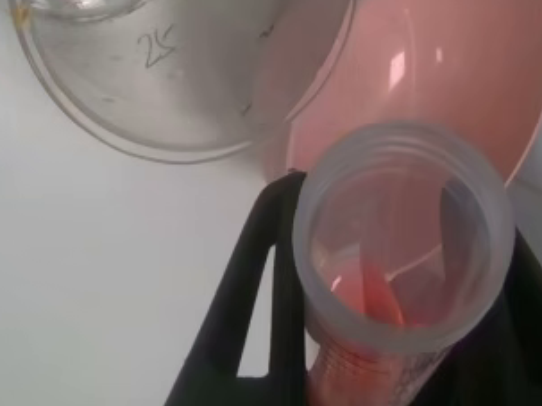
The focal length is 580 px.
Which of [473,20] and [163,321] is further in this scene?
[163,321]

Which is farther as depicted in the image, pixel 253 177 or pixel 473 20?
pixel 253 177

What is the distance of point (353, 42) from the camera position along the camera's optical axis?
27.1 cm

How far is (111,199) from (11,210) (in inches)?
1.56

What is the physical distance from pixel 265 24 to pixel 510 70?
0.12 meters

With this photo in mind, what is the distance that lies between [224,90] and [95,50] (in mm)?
59

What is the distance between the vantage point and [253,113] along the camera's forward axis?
0.28 metres

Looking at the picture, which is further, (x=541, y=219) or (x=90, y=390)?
(x=541, y=219)

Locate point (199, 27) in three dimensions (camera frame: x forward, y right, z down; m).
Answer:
(0.242, -0.028, -0.071)

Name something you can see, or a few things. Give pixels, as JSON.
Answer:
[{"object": "red tube", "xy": [396, 281]}]

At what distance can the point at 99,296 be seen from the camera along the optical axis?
283mm

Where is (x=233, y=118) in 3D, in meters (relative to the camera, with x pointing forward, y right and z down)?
(0.274, -0.016, -0.039)

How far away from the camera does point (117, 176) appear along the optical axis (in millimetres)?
257

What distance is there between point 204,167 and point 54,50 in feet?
0.28

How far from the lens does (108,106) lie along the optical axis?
23.9cm

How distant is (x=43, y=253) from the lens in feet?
0.84

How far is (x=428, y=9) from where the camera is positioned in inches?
10.52

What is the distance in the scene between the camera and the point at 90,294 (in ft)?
0.92
